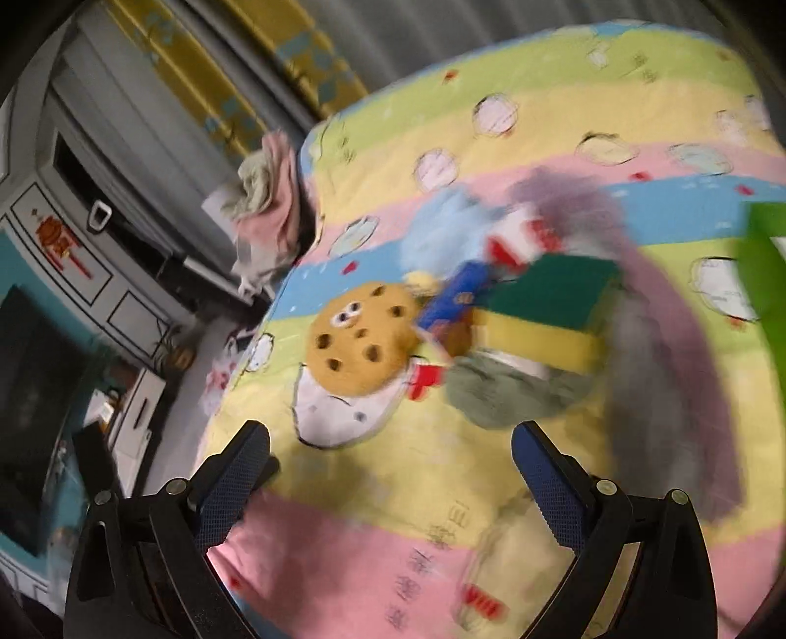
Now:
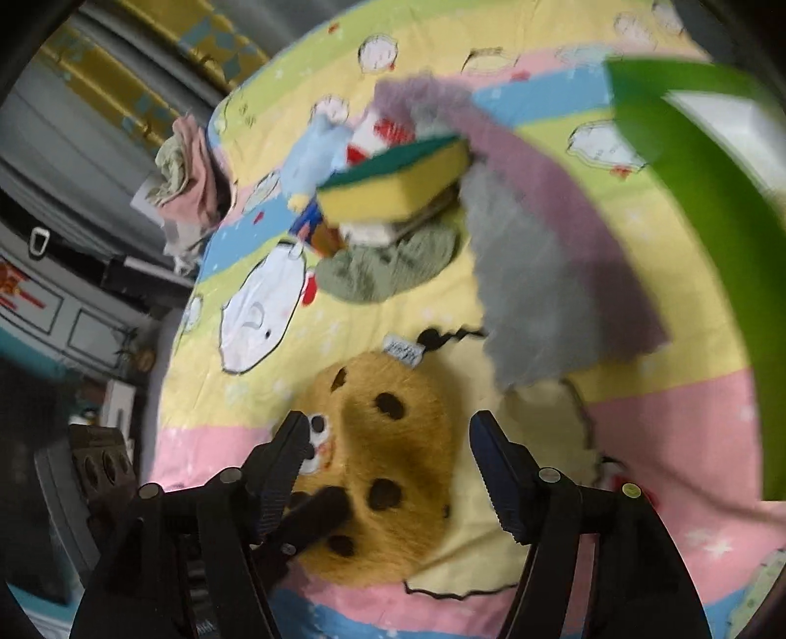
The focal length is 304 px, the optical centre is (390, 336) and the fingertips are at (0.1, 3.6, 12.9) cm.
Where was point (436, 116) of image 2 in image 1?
[595, 237]
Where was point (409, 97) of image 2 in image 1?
[568, 203]
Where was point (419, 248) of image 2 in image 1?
[567, 389]
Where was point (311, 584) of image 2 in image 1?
out of view
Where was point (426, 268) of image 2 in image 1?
[565, 405]
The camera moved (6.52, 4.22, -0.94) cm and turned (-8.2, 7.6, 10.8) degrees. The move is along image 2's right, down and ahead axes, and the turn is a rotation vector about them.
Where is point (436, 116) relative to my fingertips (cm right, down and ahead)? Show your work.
In image 1: (595, 237)
Lens distortion: too large to triangulate
Depth by eye ≈ 16.8 cm
Right of the camera ≈ 3.2 cm
Down from the camera ≈ -15.2 cm
From the fingertips = (right, down, depth) - fingertips = (3.2, -15.2, 16.8) - (0.1, 3.6, 12.9) = (3.1, -18.8, 3.9) cm
Between the fingers? no
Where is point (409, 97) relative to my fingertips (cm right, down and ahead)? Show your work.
In image 1: (568, 203)
Lens distortion: too large to triangulate
Depth by eye ≈ 17.4 cm
Right of the camera ≈ 1.4 cm
Down from the camera ≈ -17.8 cm
From the fingertips = (right, down, depth) - fingertips = (1.4, -17.8, 17.4) - (0.1, 3.6, 12.9) = (1.3, -21.4, 4.5) cm
Between the fingers? no
